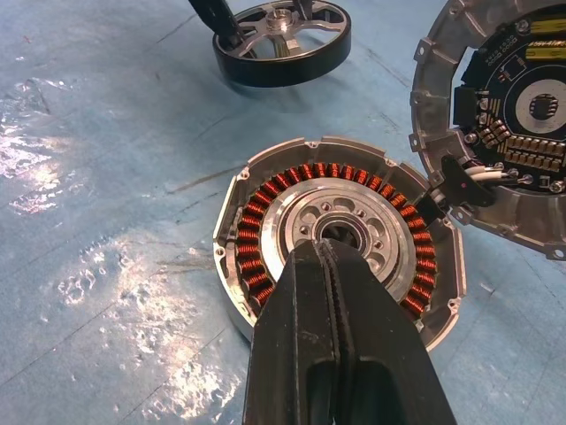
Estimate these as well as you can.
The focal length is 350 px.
Q: How much farther from the viewer is point (428, 259) than point (515, 49), in cm?
A: 2.9
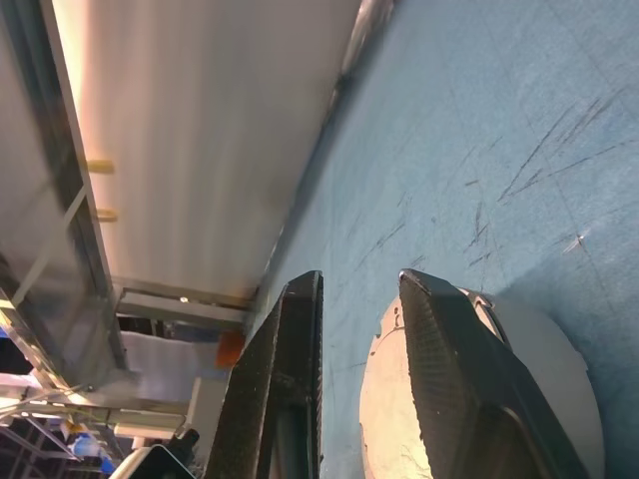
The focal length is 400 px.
Q: How much farther from the viewer is point (445, 89) than point (507, 259), in cm?
A: 9.2
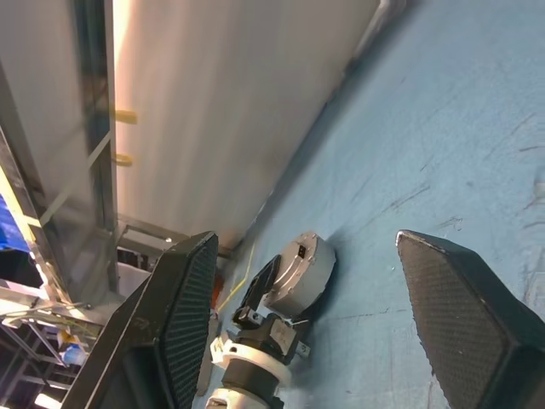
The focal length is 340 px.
Q: How much farther from the viewer is point (94, 188) than point (107, 14), in cm?
A: 26.3
